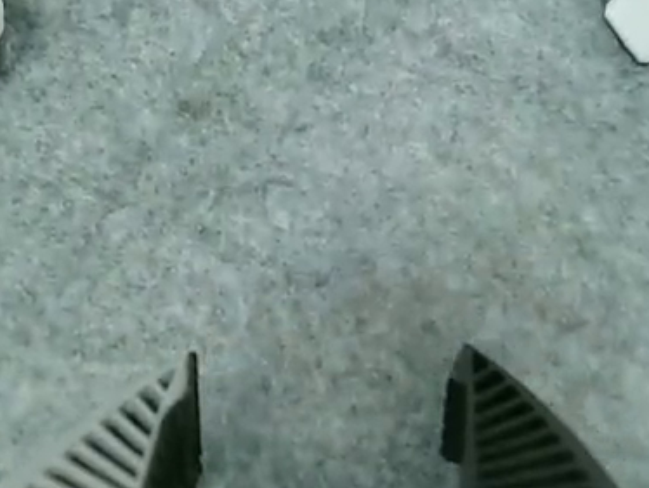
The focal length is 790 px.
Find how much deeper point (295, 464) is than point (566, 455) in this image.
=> It's 49mm deeper.
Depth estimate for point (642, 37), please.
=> Approximately 197mm.
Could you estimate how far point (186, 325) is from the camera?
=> Depth: 148mm.
